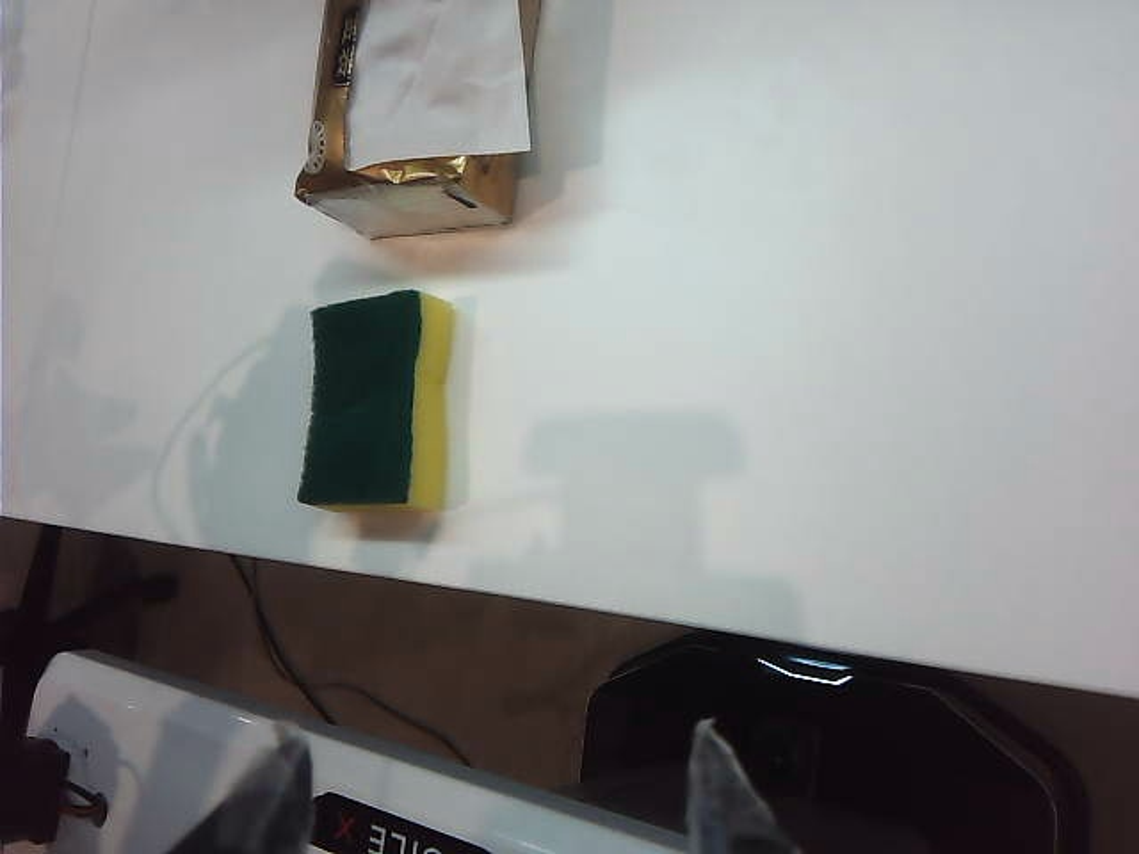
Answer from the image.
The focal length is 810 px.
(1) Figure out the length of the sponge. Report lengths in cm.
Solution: 10.2 cm
